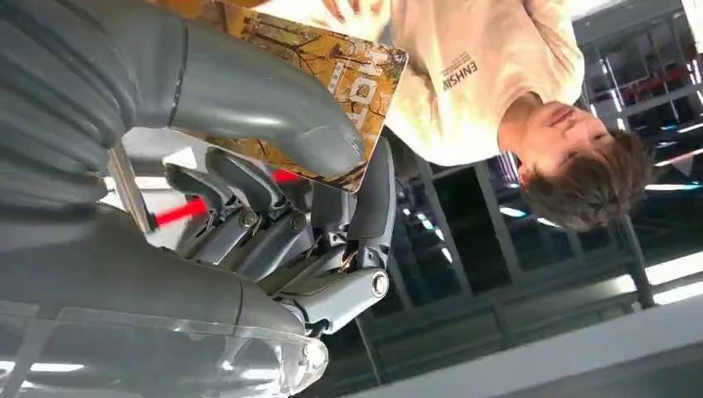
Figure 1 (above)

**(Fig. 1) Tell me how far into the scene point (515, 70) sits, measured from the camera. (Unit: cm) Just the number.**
78.8

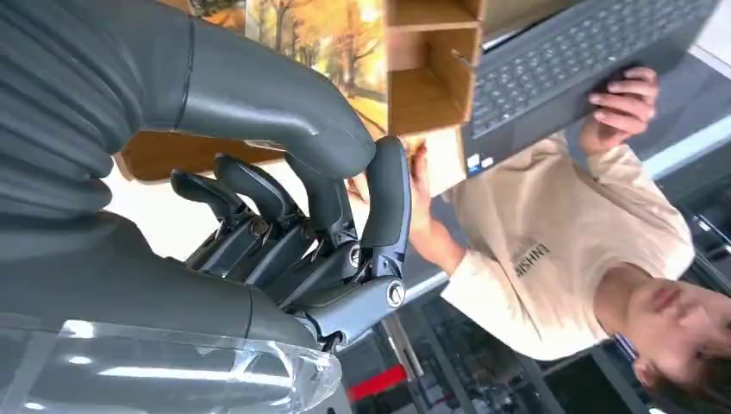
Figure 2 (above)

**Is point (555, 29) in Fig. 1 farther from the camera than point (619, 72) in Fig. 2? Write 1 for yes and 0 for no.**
1

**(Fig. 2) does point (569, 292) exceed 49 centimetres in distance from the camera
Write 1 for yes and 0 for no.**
1

